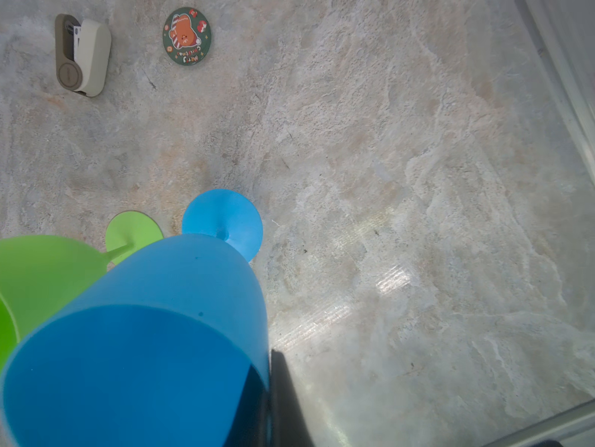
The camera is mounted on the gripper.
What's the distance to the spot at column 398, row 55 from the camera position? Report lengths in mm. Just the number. 252
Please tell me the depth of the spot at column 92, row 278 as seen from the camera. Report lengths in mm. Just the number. 172
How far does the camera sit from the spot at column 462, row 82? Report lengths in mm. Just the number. 259
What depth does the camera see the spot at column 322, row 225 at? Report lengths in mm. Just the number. 281
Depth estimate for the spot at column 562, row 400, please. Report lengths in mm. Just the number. 324
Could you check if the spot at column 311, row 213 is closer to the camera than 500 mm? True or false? true
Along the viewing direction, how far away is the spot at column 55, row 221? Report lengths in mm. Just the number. 272
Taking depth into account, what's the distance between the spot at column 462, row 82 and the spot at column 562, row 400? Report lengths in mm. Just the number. 351
